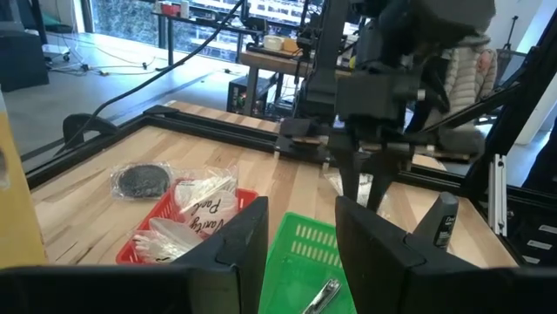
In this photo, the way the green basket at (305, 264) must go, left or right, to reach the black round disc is left.
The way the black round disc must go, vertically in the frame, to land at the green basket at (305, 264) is down.
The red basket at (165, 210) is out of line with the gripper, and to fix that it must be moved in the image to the right.
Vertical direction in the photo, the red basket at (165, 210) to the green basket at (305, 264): down.
